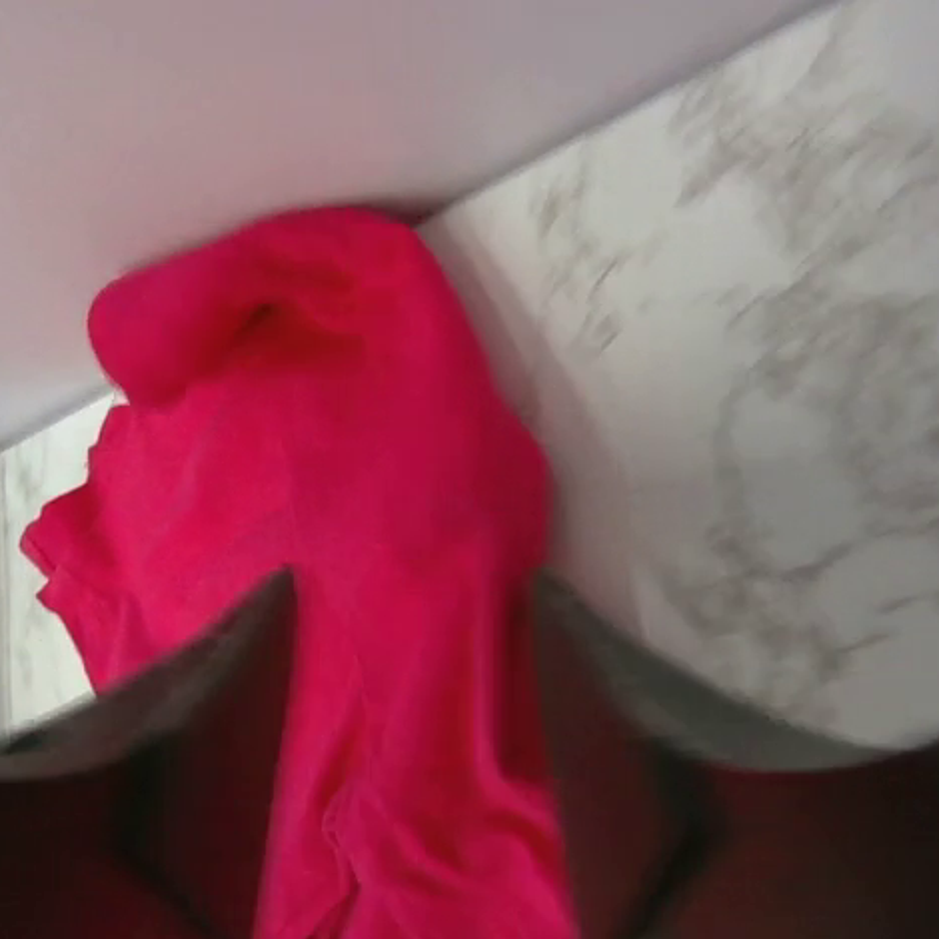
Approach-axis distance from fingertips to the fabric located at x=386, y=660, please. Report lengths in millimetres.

8

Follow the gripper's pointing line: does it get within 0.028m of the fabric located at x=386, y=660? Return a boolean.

False

